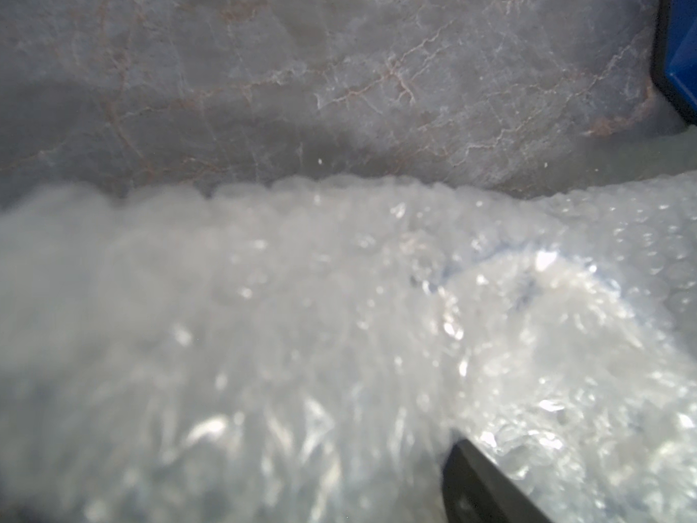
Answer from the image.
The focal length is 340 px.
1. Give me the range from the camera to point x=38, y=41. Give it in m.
0.087 m
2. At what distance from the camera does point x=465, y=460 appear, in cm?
8.5 cm
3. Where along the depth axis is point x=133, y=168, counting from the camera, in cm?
9.7 cm
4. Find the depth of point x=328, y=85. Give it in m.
0.134 m
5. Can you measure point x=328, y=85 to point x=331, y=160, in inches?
1.2 in
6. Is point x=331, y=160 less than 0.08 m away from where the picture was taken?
No
